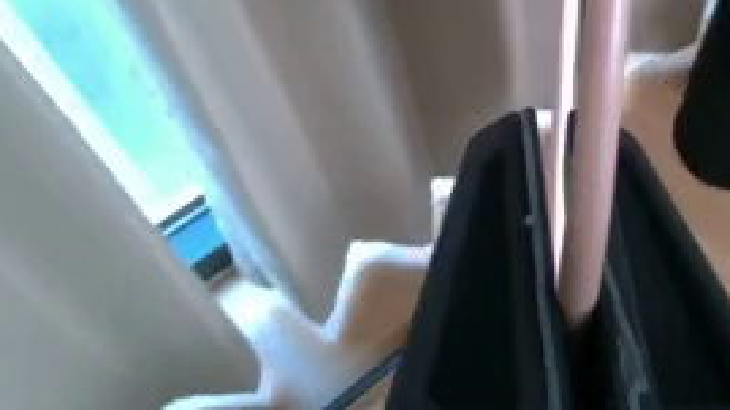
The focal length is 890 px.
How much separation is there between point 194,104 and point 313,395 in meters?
0.572

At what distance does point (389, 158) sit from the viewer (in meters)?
1.091

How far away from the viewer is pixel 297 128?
101.0 cm

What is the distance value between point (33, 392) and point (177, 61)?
44.1 centimetres

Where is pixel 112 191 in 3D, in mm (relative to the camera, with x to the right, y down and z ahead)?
(-229, -13, 859)

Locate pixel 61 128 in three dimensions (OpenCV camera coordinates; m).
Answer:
(-0.248, -0.064, 0.776)

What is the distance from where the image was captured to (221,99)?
0.845 meters

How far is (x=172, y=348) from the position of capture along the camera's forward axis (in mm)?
1135

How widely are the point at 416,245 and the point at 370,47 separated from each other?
1.432 ft

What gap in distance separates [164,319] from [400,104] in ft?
1.212

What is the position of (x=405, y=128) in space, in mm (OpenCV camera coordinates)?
(52, -94, 1095)

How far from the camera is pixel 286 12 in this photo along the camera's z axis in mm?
859

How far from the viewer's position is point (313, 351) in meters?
1.295

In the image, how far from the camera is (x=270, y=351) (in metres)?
1.308

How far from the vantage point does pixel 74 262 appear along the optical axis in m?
0.938

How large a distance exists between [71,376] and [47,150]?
364mm

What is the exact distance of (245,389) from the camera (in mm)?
1263

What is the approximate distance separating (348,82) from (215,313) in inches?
13.70
